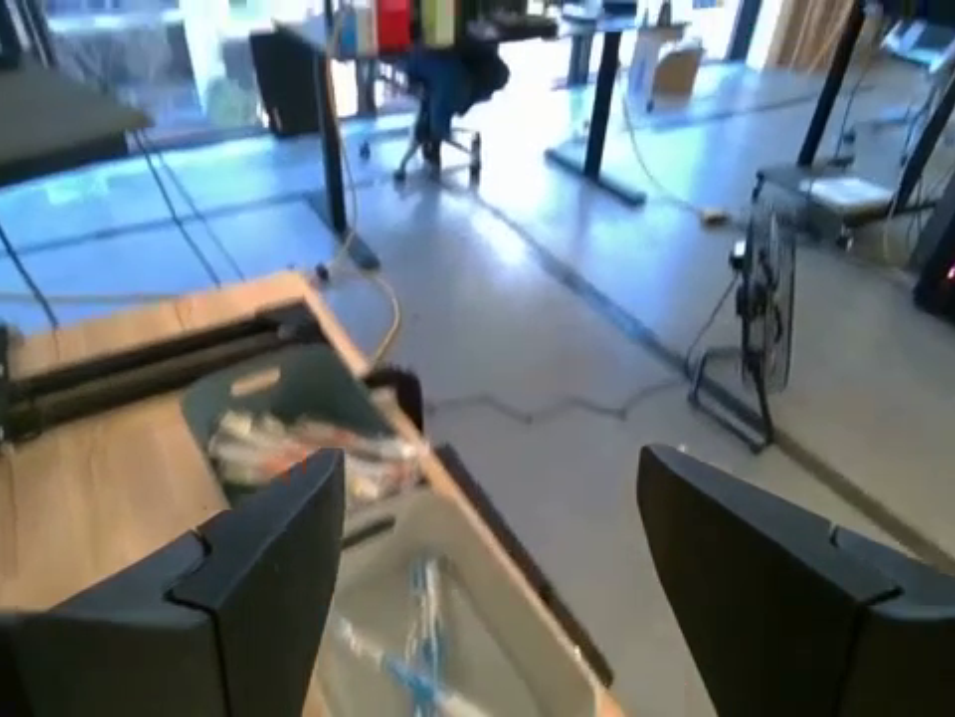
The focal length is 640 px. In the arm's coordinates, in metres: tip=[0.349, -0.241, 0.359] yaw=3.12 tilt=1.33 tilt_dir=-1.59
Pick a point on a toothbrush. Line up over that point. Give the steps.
Toothbrush: pixel (361, 648)
Spot straight below the gripper: below the image
Offset right in the image ≈ -0.069 m
Offset up in the image ≈ 0.168 m
Image right, in the arm's axes = (cos(yaw), sin(yaw)) = (cos(3.12), sin(3.12)) = (-1.000, 0.022)
Image up, in the arm's axes = (-sin(yaw), cos(yaw)) = (-0.022, -1.000)
Move = offset right · image right + offset up · image up = -0.069 · (-1.000, 0.022) + 0.168 · (-0.022, -1.000) = (0.065, -0.170) m
New position = tip + move = (0.349, -0.241) + (0.065, -0.170) = (0.414, -0.411) m
Length of the move = √(0.065² + (-0.170)²) = 0.182 m
Lined up already (within 0.02 m)? 0.182 ≥ 0.02, so no
